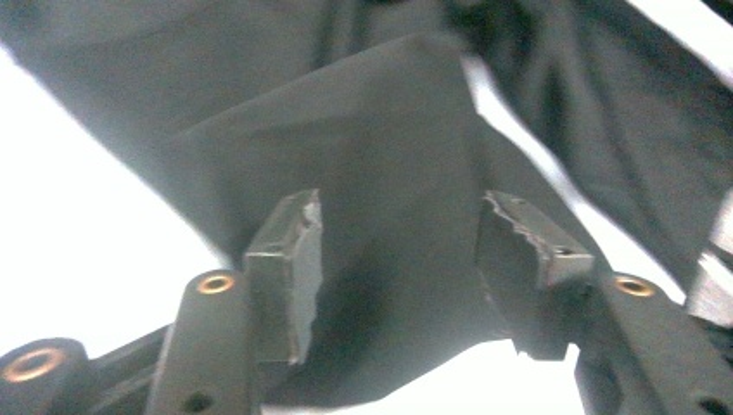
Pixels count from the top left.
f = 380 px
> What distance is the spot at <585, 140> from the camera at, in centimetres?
Its depth is about 25.3 centimetres.
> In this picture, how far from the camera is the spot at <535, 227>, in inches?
Roughly 3.2 inches.
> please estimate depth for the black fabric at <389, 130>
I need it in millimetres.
213 millimetres or so.
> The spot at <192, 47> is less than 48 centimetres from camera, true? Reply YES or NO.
YES
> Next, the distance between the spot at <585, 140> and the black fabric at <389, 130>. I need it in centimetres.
About 14.1 centimetres, straight-line.
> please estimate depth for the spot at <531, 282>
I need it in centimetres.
Roughly 7.4 centimetres from the viewpoint.
